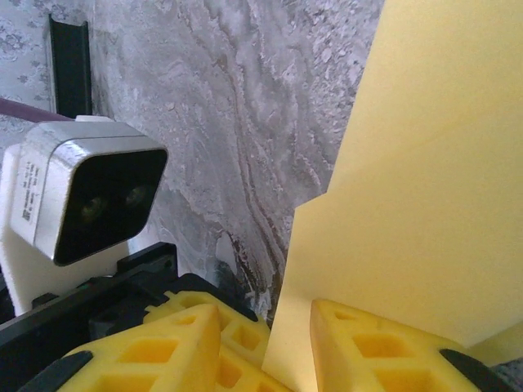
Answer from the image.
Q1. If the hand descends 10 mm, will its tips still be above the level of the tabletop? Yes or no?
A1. yes

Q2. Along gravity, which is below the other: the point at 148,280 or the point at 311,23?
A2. the point at 311,23

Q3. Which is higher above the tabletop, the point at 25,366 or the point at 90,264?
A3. the point at 25,366

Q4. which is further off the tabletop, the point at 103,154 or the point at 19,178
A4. the point at 19,178

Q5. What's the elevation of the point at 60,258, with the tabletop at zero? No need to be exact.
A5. about 71 mm

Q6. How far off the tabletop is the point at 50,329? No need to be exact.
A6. about 76 mm

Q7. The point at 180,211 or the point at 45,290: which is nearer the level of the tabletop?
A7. the point at 180,211

